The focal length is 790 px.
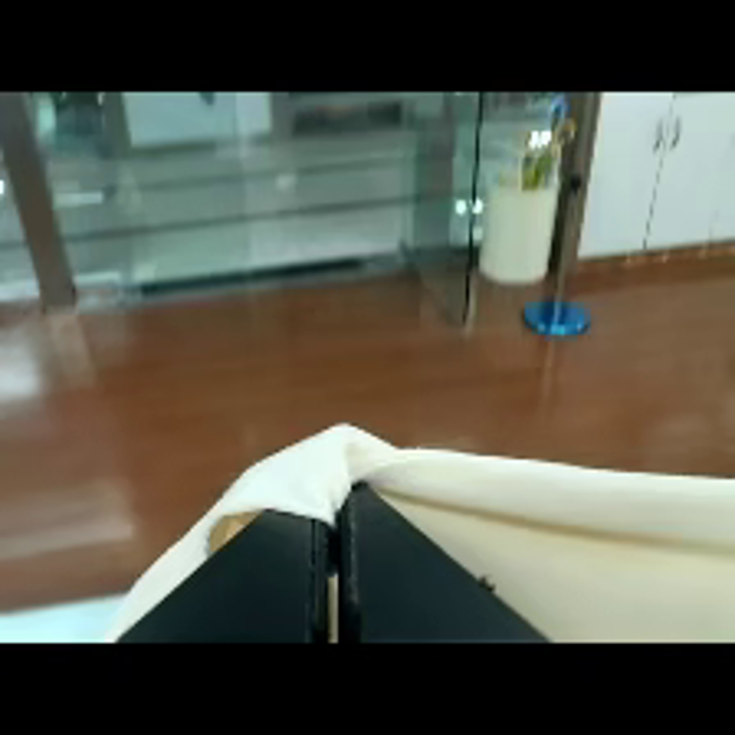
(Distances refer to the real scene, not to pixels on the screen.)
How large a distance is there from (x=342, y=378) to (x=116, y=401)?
0.359 m

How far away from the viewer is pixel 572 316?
1418mm

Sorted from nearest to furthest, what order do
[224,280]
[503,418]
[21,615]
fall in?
[21,615] → [503,418] → [224,280]

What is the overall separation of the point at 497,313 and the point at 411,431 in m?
0.384

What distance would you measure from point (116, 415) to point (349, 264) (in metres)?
0.616

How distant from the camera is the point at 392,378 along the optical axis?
1.272 m

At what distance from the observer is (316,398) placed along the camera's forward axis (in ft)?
4.046

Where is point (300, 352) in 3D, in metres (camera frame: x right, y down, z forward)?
(-0.071, -0.047, 1.339)

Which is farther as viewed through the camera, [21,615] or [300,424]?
[300,424]

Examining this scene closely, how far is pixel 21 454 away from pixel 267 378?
1.267 ft

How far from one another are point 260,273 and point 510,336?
1.706 ft

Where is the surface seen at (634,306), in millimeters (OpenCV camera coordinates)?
(537, -136, 1447)

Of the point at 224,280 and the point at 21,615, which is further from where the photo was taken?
the point at 224,280

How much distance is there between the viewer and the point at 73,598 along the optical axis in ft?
2.972

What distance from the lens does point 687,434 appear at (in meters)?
1.132

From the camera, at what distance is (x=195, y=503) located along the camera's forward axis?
3.413 ft

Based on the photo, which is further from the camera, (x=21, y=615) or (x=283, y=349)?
(x=283, y=349)

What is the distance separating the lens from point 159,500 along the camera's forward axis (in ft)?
3.441

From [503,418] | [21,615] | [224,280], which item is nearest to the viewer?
[21,615]

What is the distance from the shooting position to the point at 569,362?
1294 mm

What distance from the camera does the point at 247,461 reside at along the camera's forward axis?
1113 mm

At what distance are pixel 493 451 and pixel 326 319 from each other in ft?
1.472

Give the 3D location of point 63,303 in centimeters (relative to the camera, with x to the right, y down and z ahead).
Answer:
(-53.1, -14.7, 150.3)
